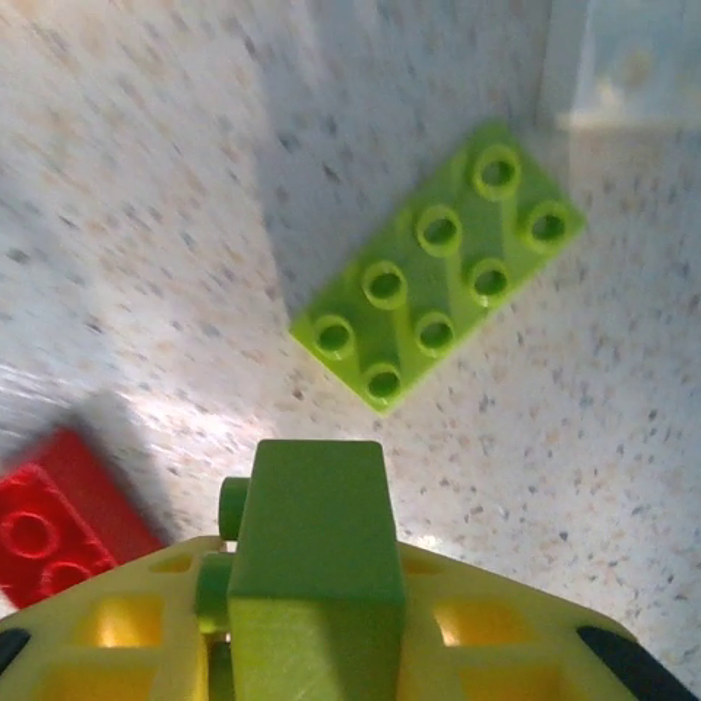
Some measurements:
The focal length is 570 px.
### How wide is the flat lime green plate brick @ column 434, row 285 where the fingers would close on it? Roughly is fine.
0.03m

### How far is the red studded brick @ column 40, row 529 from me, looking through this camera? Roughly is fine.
0.14m

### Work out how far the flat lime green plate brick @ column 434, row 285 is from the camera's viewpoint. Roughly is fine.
0.13m

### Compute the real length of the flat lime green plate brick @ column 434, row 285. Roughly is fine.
0.06m

